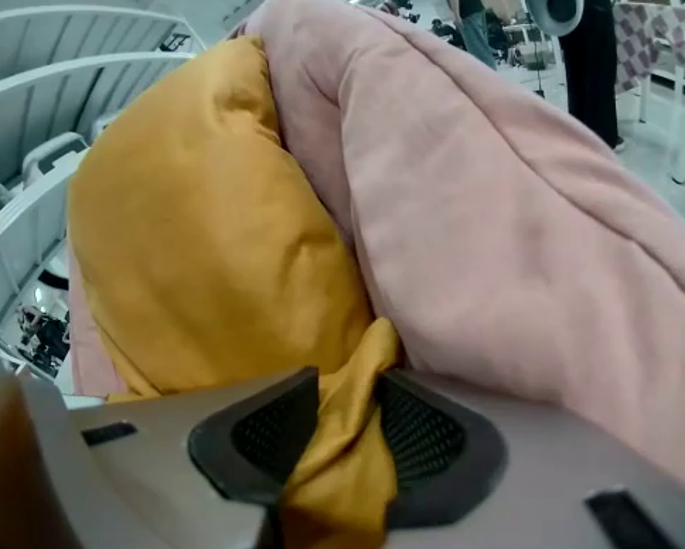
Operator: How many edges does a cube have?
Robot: Twelve
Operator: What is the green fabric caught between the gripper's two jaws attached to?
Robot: The fabric there is yellow, not green; it's part of the cushion.
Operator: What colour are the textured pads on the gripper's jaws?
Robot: Black
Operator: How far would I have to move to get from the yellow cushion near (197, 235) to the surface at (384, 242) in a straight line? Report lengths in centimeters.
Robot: They're about 13.0 cm apart.
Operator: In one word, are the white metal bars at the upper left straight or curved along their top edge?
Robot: Curved
